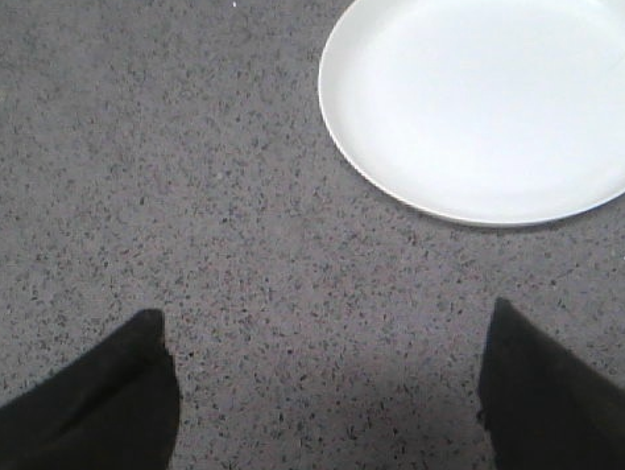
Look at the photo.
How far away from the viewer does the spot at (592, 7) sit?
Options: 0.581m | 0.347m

0.347m

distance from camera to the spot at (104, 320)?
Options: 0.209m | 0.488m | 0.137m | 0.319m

0.319m

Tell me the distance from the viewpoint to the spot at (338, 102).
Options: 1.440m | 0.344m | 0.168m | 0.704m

0.344m

